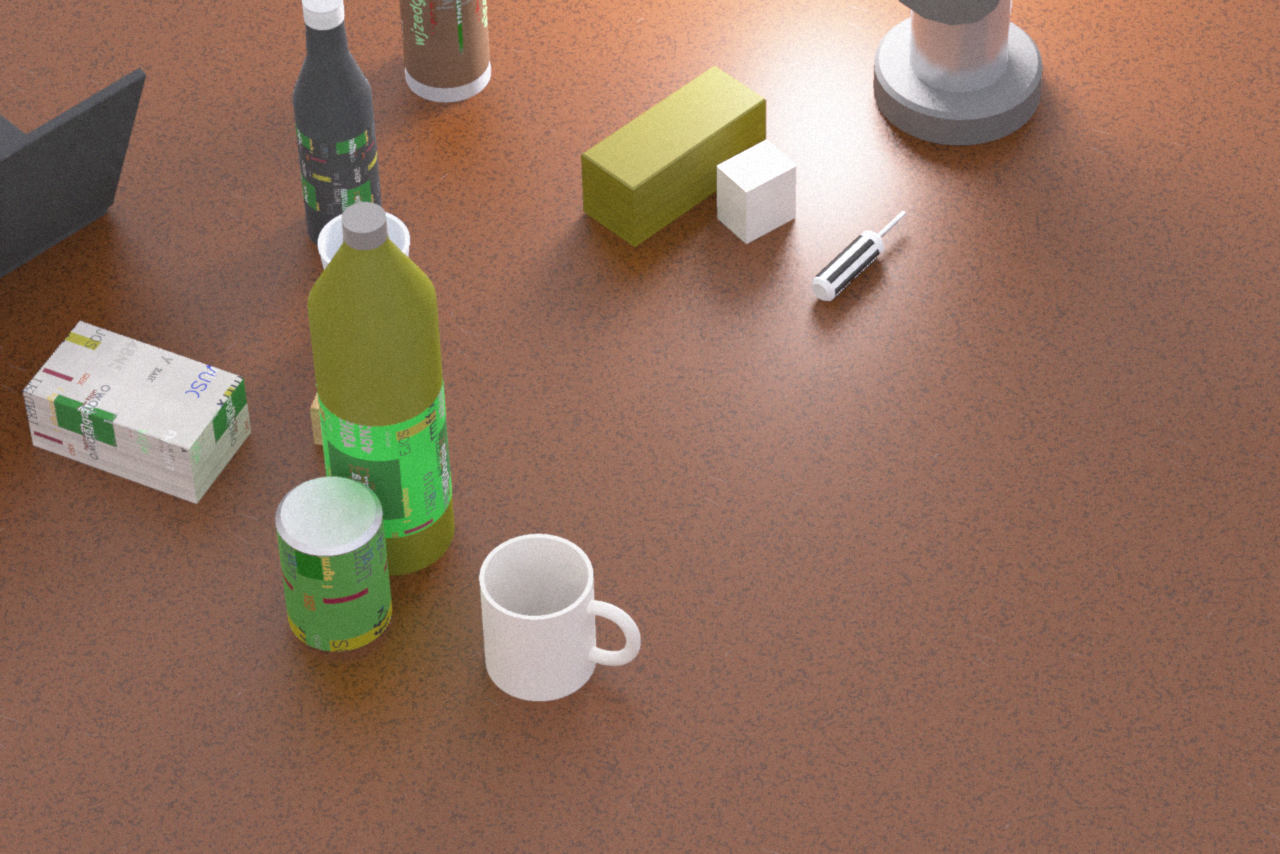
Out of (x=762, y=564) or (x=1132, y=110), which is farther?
(x=1132, y=110)

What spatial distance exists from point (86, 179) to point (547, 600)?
1.722 ft

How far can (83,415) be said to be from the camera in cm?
281.8

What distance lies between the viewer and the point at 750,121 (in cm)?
303.1

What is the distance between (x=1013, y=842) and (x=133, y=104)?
87.0cm

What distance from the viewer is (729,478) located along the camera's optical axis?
2838mm

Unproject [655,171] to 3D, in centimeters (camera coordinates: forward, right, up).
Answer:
(297.5, 1.2, 19.6)

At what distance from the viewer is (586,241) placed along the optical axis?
9.888ft

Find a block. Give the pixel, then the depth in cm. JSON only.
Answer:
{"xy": [670, 155], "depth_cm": 298.7}

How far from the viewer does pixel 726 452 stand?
2856 millimetres

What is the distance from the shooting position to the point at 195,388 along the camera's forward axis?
282.8 centimetres

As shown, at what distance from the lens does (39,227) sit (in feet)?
9.745

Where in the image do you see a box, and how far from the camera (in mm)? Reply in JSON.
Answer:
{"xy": [137, 411], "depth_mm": 2813}

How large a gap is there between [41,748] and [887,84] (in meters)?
0.885

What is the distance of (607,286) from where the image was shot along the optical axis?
2.979 m

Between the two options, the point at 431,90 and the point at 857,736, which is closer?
the point at 857,736

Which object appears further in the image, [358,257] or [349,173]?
[349,173]

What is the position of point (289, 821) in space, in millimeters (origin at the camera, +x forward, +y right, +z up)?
(2627, -238, -267)

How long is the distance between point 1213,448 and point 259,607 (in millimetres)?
708
